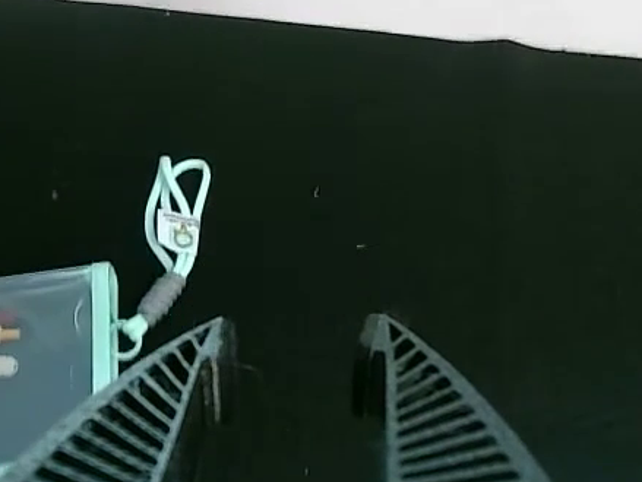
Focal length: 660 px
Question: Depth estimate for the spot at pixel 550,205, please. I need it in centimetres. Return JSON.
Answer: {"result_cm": 46.9}

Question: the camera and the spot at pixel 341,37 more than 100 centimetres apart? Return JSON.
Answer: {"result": false}

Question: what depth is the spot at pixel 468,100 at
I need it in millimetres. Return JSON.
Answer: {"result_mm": 517}

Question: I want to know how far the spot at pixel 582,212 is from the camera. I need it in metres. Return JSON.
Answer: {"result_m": 0.465}

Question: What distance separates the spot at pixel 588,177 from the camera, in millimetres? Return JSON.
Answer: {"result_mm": 481}

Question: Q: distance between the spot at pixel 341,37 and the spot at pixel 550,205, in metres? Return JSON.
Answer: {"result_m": 0.214}

